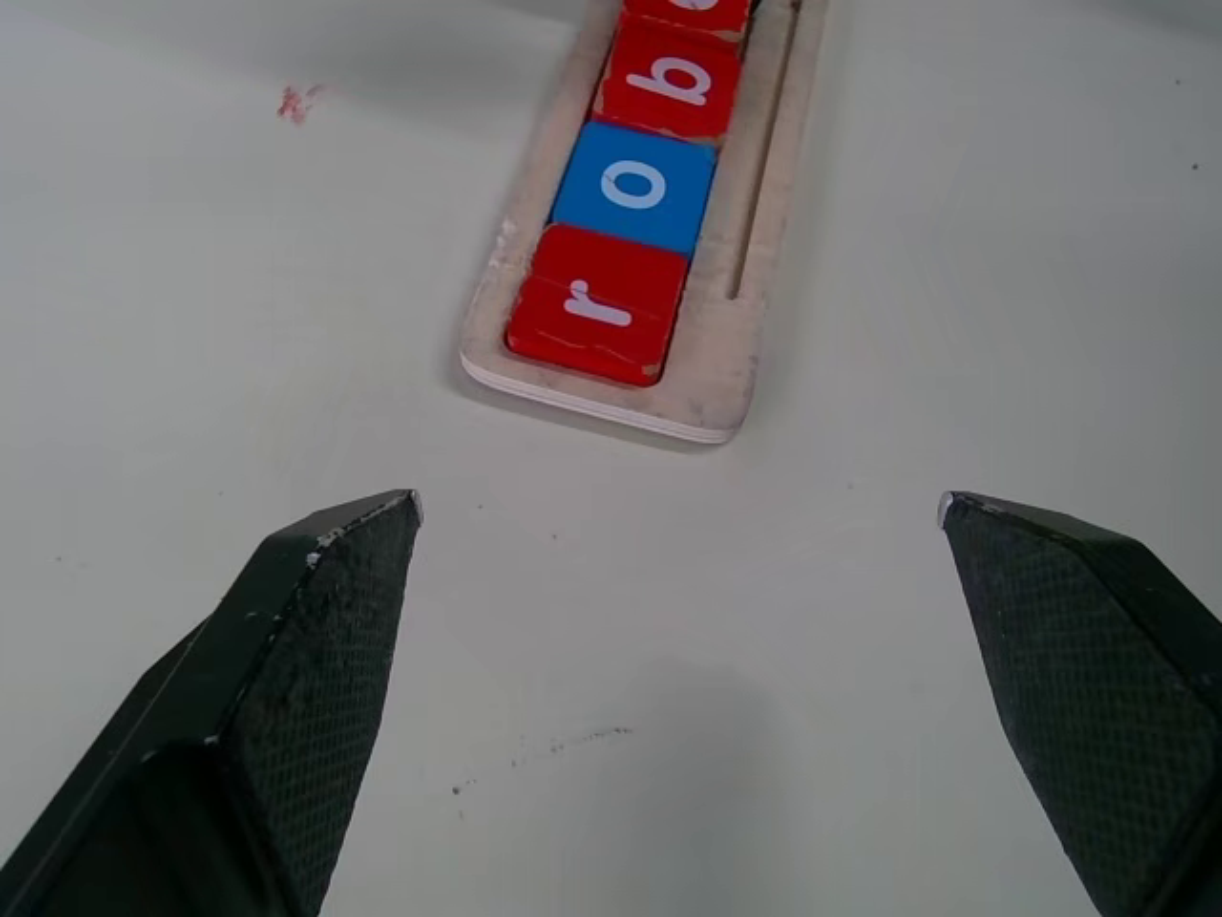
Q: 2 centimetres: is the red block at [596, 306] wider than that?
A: Yes
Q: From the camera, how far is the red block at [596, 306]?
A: 151 millimetres
